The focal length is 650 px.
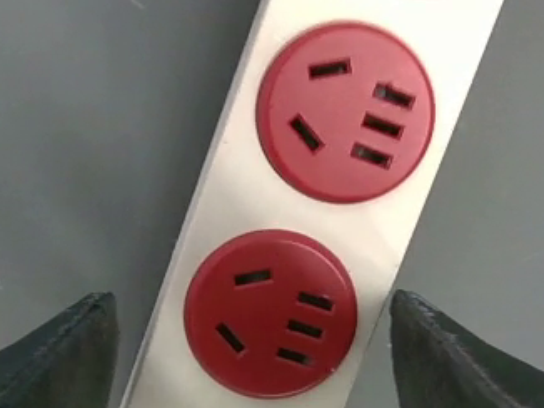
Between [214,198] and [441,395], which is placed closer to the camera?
[441,395]

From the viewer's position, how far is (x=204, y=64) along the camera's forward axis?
0.163m

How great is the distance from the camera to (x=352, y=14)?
13.1cm

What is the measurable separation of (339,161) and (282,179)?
0.47 inches

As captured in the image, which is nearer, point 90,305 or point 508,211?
point 90,305

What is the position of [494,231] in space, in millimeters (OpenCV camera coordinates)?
(57, 7, 170)

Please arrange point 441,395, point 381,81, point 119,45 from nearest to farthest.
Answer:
point 441,395 < point 381,81 < point 119,45

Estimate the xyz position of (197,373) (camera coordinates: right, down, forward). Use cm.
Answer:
(-1.6, 3.6, 13.7)

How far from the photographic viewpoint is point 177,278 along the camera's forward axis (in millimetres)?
135

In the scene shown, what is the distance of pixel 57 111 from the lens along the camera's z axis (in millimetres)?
162

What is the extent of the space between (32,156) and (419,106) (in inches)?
3.73

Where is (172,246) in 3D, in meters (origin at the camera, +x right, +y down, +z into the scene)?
(-0.025, 0.011, 0.166)

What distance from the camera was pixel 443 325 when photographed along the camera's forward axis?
122mm

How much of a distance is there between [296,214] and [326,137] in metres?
0.017

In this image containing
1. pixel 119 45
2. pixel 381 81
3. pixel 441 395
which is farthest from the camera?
pixel 119 45

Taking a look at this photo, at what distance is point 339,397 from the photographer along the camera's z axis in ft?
0.461

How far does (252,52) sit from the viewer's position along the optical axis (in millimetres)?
131

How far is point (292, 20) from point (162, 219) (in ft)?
0.203

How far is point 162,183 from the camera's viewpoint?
0.164m

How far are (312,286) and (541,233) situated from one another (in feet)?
0.234

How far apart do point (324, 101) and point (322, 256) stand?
3.1 cm

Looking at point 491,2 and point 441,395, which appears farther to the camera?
point 491,2

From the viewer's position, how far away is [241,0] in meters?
0.162
